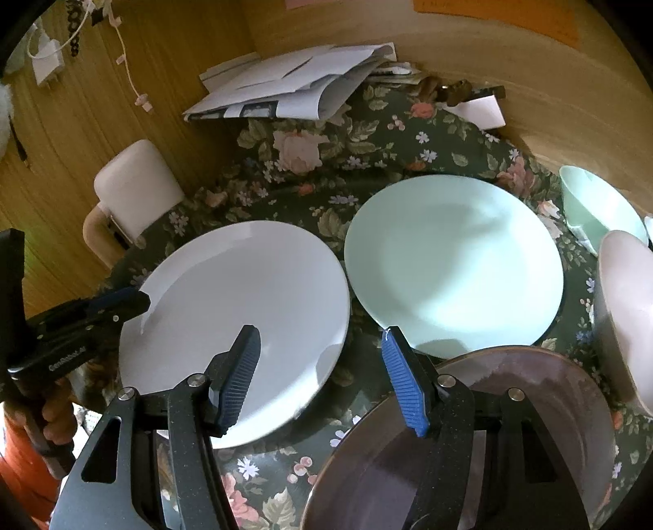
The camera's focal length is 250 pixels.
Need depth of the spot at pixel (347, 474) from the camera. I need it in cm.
9.3 centimetres.
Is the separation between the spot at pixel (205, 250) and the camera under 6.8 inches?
No.
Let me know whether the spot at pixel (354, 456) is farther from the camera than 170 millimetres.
No.
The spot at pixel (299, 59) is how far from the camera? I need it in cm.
19.7 centimetres.
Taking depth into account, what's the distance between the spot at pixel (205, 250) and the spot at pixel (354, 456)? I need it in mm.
213 millimetres.
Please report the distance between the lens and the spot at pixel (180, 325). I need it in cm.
18.1 centimetres.
